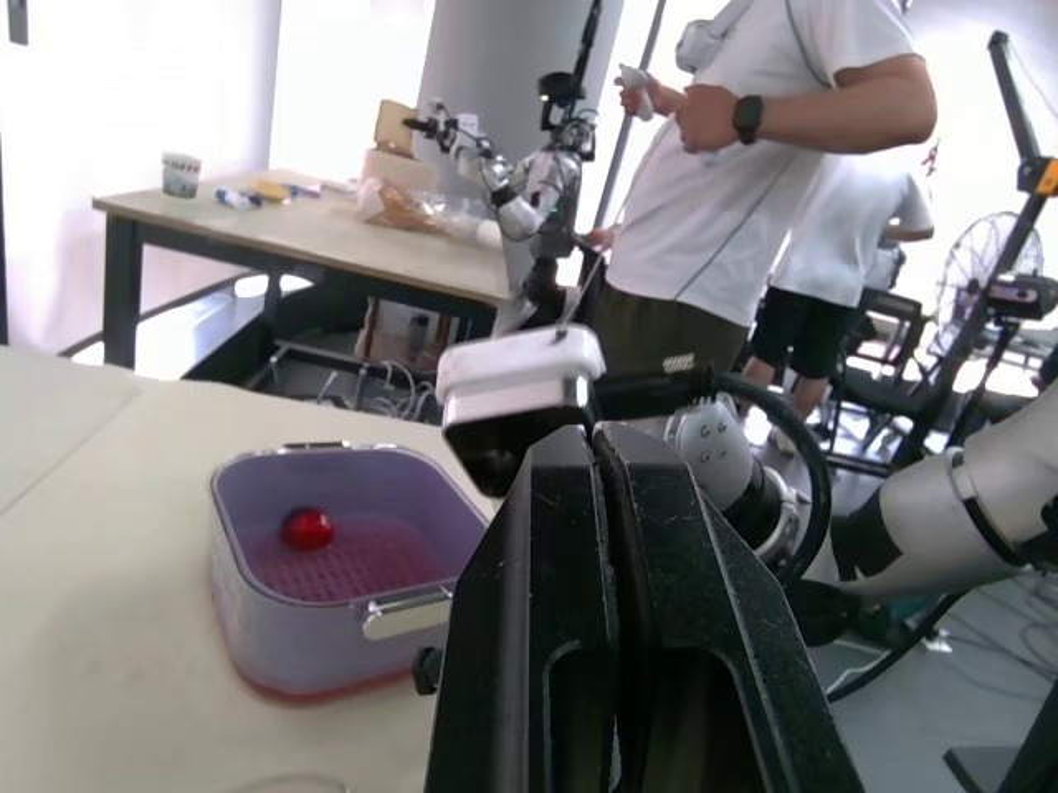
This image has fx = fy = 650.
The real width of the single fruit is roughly 0.031 metres.
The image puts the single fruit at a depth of 0.411 metres.
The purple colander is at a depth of 0.415 metres.
